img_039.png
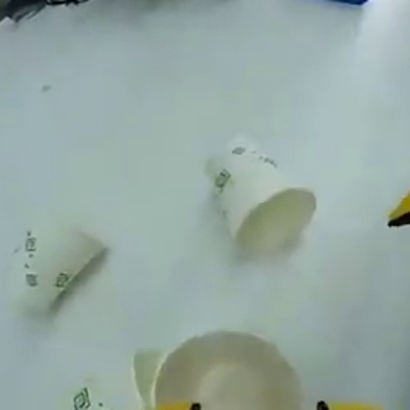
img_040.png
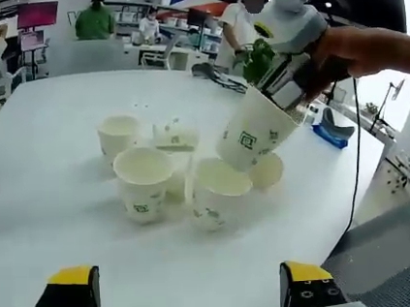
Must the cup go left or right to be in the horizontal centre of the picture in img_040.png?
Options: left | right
right
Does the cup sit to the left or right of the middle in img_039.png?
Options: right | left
right
